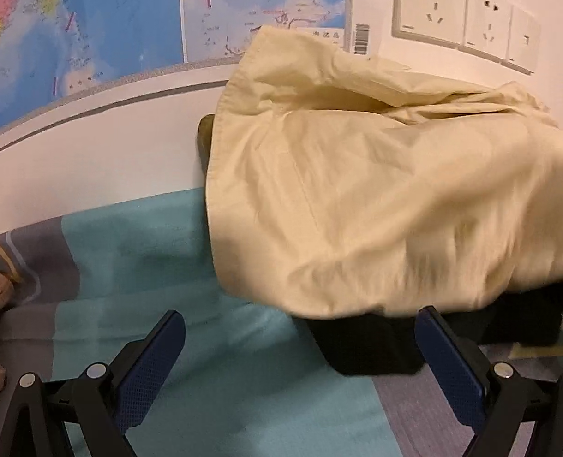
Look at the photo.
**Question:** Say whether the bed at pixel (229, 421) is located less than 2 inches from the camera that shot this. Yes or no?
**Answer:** No.

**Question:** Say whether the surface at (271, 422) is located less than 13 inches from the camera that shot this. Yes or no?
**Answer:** Yes.

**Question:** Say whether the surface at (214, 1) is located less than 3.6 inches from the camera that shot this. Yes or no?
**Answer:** No.

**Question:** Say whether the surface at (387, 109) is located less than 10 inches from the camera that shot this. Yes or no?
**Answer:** Yes.

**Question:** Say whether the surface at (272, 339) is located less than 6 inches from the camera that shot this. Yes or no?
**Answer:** No.

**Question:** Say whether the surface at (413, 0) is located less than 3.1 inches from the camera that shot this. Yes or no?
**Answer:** No.

